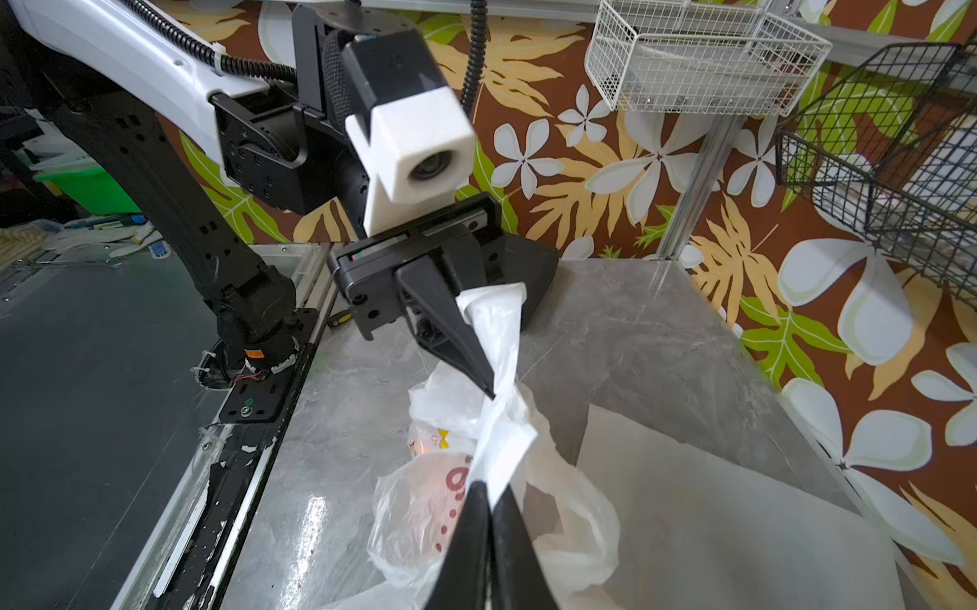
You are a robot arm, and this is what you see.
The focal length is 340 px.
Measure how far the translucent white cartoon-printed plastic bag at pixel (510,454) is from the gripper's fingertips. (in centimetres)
1.5
